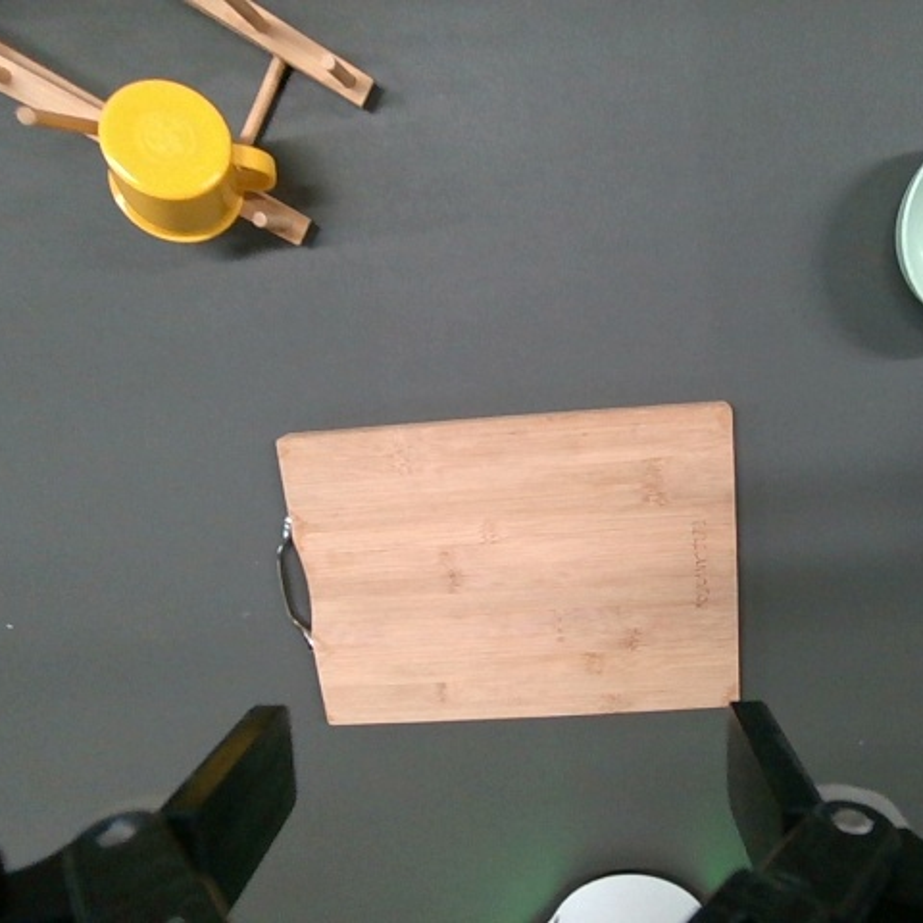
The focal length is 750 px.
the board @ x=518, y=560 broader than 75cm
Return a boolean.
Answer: False
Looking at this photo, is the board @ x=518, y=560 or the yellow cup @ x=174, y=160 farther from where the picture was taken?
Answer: The board
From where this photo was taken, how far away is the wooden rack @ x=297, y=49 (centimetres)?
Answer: Approximately 46.7cm
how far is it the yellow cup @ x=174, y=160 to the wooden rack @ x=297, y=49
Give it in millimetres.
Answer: Approximately 119mm
